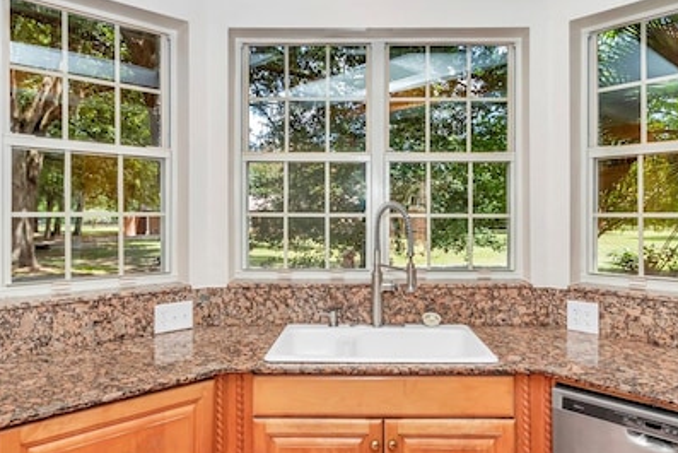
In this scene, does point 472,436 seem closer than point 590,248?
Yes

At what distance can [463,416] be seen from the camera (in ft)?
5.19

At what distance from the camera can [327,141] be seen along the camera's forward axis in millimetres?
2322

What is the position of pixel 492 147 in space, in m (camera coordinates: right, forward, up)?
(0.73, 2.26, 0.38)

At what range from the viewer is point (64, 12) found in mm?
2004

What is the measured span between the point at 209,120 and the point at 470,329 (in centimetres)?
147

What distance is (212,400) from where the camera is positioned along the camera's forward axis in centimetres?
161

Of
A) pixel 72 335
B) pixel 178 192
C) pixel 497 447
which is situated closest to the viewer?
pixel 497 447

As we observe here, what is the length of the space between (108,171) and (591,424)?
2.04 m

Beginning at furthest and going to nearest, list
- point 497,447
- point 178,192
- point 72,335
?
point 178,192, point 72,335, point 497,447

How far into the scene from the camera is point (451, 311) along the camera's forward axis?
2.14 meters

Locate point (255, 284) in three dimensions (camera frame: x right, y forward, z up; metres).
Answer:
(-0.37, 2.22, -0.26)

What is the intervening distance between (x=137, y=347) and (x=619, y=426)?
5.36 ft

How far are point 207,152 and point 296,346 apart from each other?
94 cm

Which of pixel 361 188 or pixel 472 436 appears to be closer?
pixel 472 436

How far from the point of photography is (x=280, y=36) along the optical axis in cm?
225

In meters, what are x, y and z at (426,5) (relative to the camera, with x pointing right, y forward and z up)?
(0.39, 2.11, 0.98)

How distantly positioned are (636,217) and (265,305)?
1.65 meters

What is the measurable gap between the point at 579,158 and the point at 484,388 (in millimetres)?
1180

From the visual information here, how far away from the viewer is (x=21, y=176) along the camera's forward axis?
195 cm

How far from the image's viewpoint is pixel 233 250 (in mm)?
2302

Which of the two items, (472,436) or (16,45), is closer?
(472,436)

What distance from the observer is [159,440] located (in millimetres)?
1504
